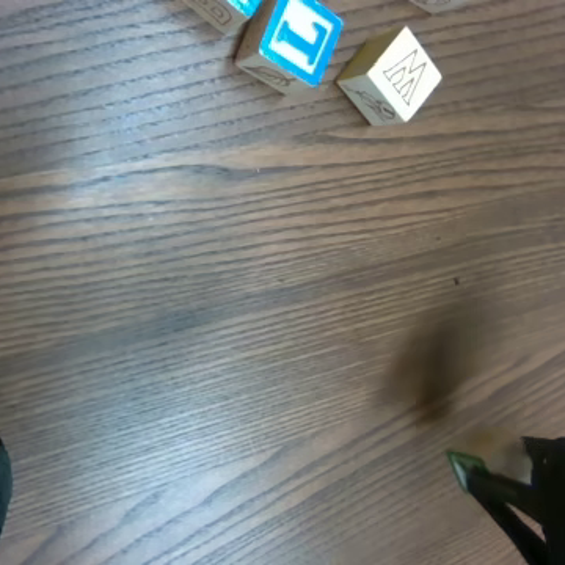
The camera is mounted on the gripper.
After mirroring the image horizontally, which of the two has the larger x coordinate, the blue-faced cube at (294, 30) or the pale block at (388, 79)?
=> the blue-faced cube
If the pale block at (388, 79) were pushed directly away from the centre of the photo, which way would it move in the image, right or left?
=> right
